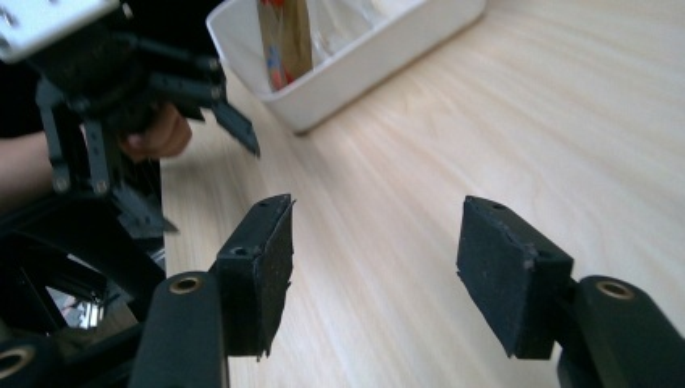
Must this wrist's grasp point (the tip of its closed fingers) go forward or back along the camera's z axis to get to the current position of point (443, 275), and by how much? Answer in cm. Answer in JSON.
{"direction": "forward", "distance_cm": 8.0}

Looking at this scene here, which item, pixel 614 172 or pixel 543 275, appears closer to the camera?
pixel 543 275

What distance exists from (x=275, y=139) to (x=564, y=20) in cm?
26.2

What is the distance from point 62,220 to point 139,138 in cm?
29.0

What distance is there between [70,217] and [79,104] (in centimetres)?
30.4

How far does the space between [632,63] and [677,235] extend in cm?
12.5

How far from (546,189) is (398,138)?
0.364 feet

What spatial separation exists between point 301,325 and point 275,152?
0.170 m

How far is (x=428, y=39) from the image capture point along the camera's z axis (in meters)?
0.303

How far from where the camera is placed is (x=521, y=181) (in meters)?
0.206

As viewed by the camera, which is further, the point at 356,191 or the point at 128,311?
the point at 128,311

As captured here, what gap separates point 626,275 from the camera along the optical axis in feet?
0.515

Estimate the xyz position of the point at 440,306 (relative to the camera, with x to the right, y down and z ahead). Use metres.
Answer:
(0.051, 0.059, 0.183)

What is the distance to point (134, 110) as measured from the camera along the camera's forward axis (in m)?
0.240

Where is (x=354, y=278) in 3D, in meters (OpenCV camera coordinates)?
(0.008, 0.052, 0.214)

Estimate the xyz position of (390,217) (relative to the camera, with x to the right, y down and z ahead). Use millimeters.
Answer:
(31, 15, 230)

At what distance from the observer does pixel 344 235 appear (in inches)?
9.32

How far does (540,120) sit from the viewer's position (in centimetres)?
22.6

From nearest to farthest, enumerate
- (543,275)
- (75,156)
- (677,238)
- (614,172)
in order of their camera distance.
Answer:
(543,275) → (677,238) → (614,172) → (75,156)

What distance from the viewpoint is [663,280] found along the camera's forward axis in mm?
151

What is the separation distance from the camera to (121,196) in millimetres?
211

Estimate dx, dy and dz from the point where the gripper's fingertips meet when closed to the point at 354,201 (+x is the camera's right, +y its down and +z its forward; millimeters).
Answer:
(0, -1, 138)

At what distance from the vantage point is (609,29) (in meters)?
0.248

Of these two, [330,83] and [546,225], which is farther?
[330,83]

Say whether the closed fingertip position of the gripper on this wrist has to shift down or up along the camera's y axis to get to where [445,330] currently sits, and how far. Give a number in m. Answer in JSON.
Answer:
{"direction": "down", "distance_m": 0.062}

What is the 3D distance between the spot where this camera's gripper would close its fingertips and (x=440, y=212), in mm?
116

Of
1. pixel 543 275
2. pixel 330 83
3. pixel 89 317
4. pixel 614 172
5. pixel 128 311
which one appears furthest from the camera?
pixel 89 317
